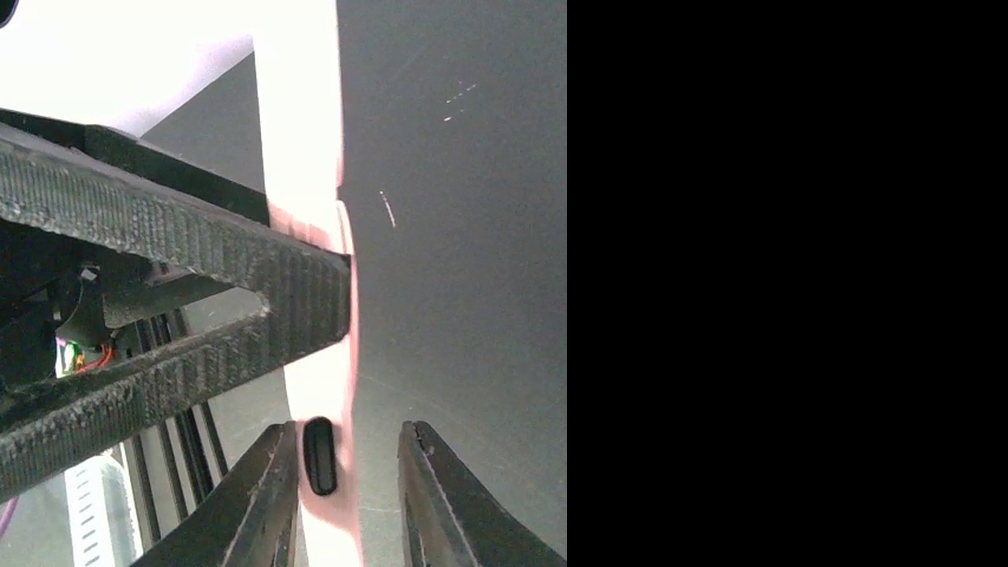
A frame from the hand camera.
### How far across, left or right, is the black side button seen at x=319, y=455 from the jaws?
left: 0.2 inches

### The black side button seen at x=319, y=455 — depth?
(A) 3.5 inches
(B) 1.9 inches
(A) 3.5 inches

